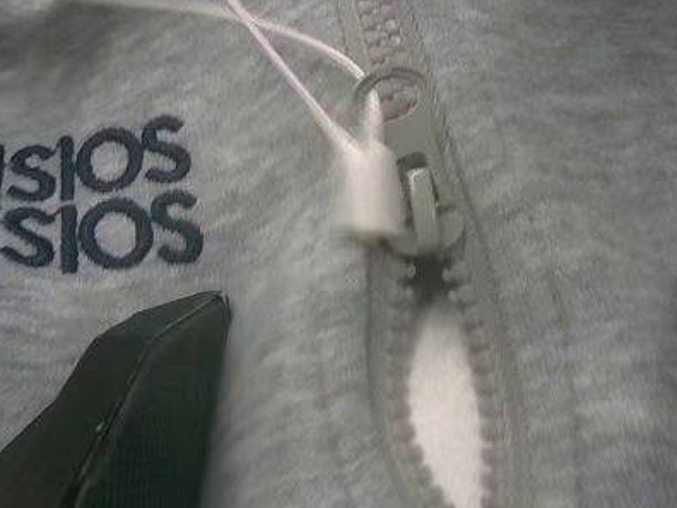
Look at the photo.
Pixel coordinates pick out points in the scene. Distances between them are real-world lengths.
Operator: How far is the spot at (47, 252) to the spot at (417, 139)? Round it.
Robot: 6 centimeters
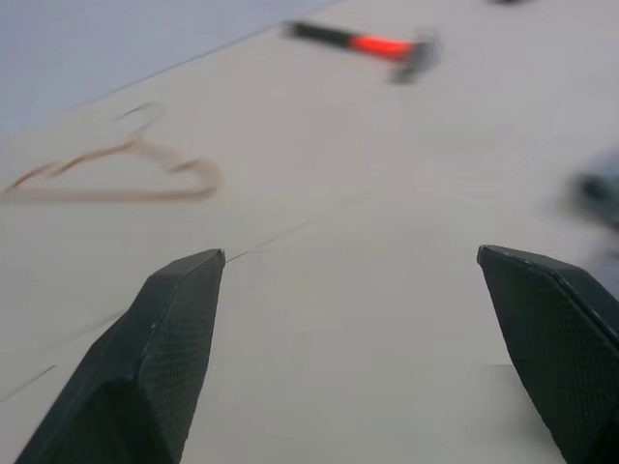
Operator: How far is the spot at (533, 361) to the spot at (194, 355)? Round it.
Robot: 7 centimeters
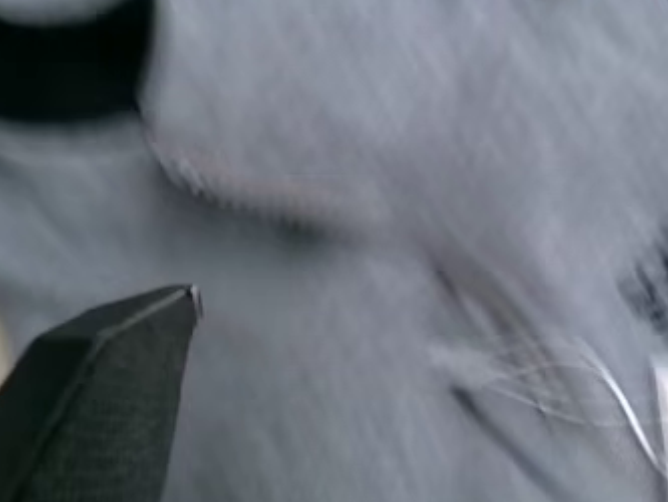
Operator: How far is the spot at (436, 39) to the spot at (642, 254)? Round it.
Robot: 8 centimeters
